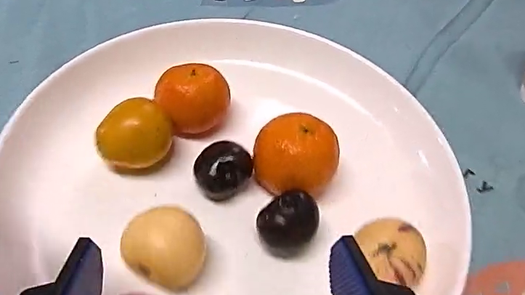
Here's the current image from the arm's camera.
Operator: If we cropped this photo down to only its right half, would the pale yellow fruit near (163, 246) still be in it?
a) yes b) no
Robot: b)
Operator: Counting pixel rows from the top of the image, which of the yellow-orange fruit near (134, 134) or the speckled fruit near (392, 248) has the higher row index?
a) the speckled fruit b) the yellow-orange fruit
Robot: a)
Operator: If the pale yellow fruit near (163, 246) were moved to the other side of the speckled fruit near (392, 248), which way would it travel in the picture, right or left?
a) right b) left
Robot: a)
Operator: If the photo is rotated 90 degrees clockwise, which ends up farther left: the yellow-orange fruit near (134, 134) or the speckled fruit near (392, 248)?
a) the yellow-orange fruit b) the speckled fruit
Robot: b)
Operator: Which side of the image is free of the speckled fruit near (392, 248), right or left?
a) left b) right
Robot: a)
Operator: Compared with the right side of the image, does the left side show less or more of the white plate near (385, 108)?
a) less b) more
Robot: a)
